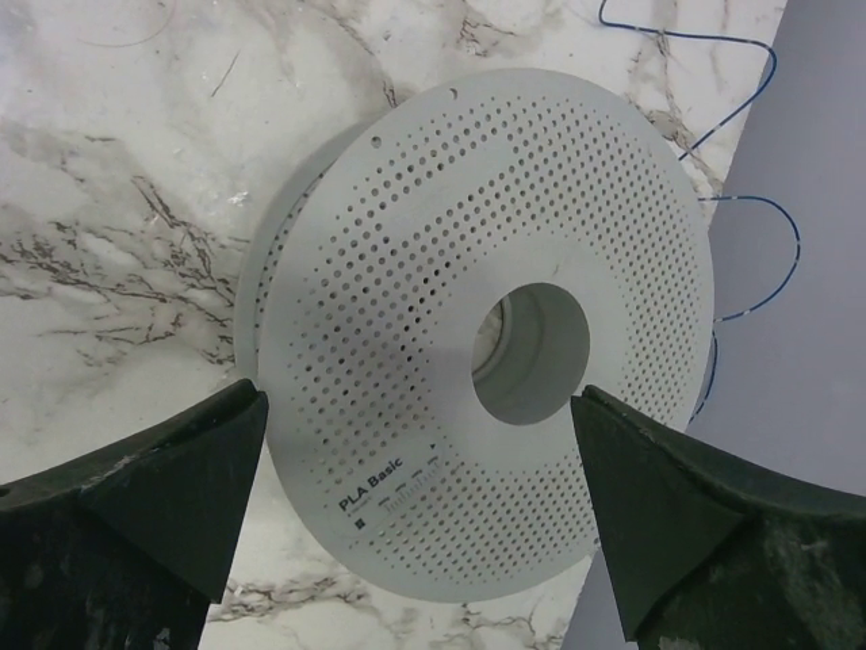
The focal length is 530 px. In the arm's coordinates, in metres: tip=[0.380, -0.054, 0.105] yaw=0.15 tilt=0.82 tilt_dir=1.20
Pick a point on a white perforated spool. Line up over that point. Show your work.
White perforated spool: at (509, 179)
Going straight down, the gripper lands at: (382, 377)
Gap right in the picture ≈ 0.047 m
Gap up in the picture ≈ 0.063 m
Picture right, in the arm's axes = (cos(yaw), sin(yaw)) = (cos(0.15), sin(0.15)) = (0.989, 0.149)
Picture up, in the arm's axes = (-sin(yaw), cos(yaw)) = (-0.149, 0.989)
Move = gap right × picture right + gap up × picture up = 0.047 × (0.989, 0.149) + 0.063 × (-0.149, 0.989) = (0.037, 0.069) m
Goal = tip + move = (0.380, -0.054) + (0.037, 0.069) = (0.417, 0.015) m
Distance to move = √(0.037² + 0.069²) = 0.078 m
Lined up to begin with (within 0.02 m)? 0.078 ≥ 0.02, so no
